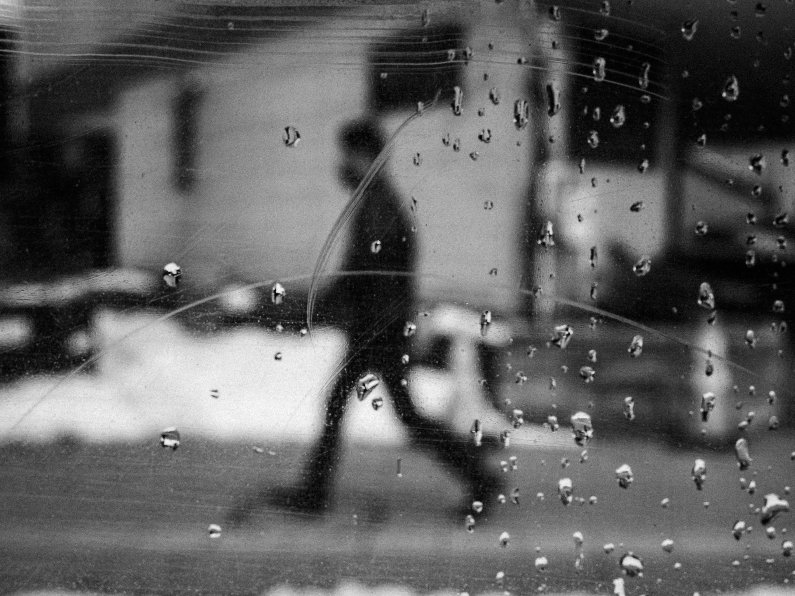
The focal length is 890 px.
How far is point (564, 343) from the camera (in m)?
3.818
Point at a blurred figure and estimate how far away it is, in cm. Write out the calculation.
Position in the image: (379, 330)
Endpoints: (327, 508), (365, 119)
Apparent span = sqrt((365 - 327)^2 + (508 - 119)^2) = 391 px
Actual span ≈ 168.0 cm
Depth = focal length * actual span / apparent span = 890 * 168.0 / 391 = 382.4 cm
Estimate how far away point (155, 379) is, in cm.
378.3
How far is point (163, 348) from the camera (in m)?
3.785
